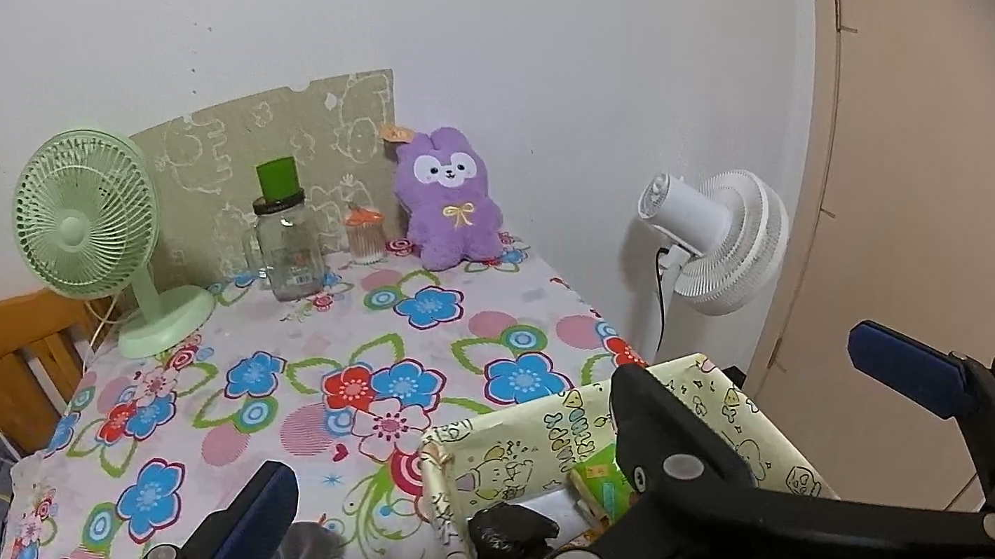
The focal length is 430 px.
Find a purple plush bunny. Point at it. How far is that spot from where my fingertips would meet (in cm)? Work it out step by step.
Where the fingertips would meet: pixel (473, 454), depth ≈ 13.1 cm
Purple plush bunny: pixel (440, 176), depth ≈ 56.6 cm
Forward = object depth - fingertip depth = 56.6 - 13.1 = 43.5 cm
Right of the fingertips ≈ -4.7 cm
Down from the fingertips ≈ -26.4 cm
Distance = √(forward² + right² + down²) = √(43.5² + (-4.7)² + (-26.4)²) = 51.1 cm
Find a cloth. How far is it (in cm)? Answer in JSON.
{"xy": [334, 382], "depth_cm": 41.0}
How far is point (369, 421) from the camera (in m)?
0.364
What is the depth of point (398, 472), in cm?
32.1
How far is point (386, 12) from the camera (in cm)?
48.7
